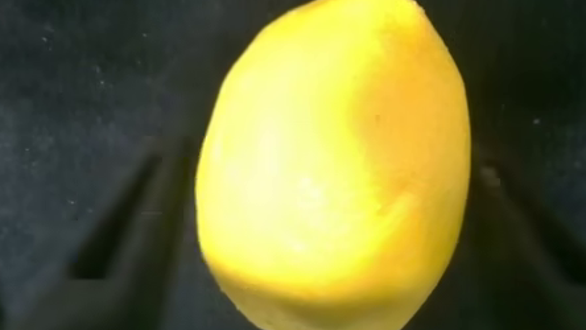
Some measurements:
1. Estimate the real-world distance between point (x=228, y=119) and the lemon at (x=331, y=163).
2.4 cm
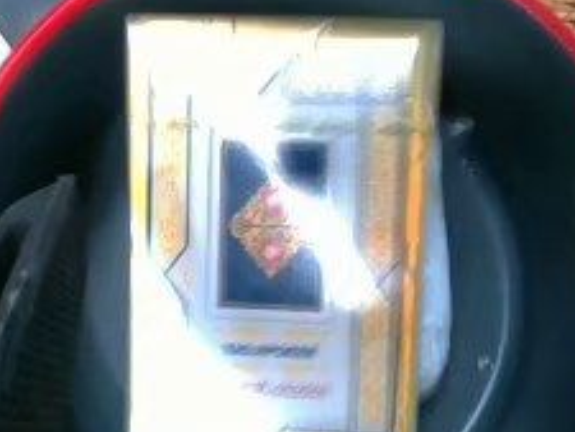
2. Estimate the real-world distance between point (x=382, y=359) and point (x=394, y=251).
2.0 cm
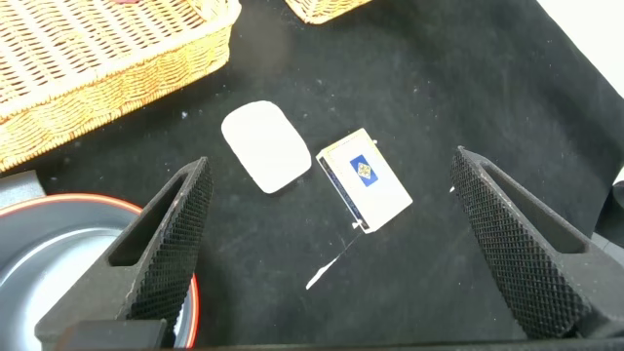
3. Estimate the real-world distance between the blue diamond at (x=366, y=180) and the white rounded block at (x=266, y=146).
10.6 cm
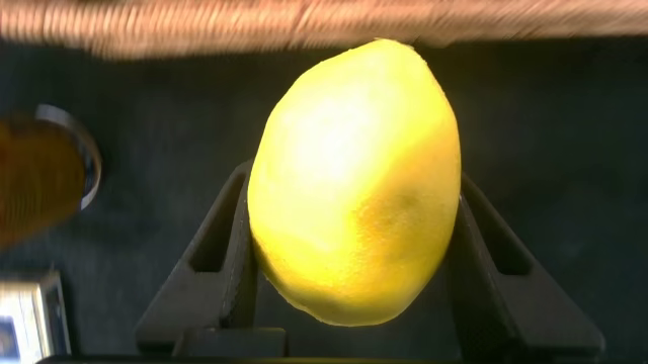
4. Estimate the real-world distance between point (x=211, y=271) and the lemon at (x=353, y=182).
4.9 cm
